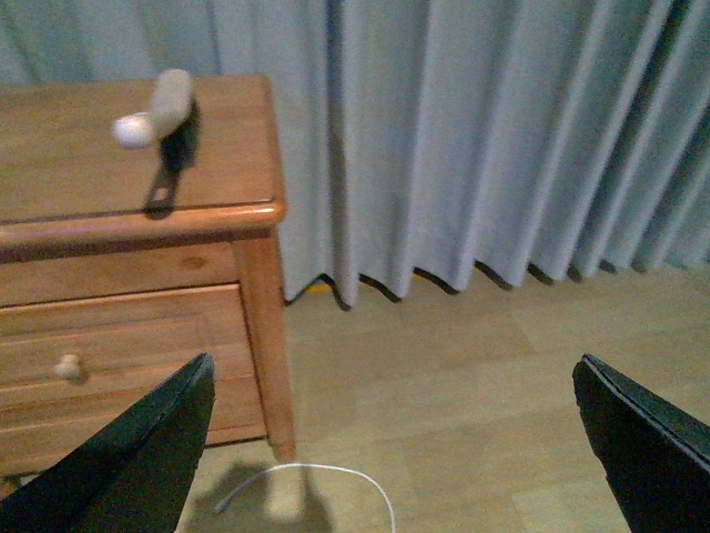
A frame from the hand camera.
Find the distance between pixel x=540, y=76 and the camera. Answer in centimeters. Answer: 76.9 centimeters.
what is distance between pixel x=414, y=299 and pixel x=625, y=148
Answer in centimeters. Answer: 53.8 centimeters.
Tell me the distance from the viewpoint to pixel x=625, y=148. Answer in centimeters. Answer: 86.8 centimeters.
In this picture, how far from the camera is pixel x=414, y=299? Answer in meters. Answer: 1.063 meters.
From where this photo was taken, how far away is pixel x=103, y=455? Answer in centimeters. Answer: 6.9 centimeters.
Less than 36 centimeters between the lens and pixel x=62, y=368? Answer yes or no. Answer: No.
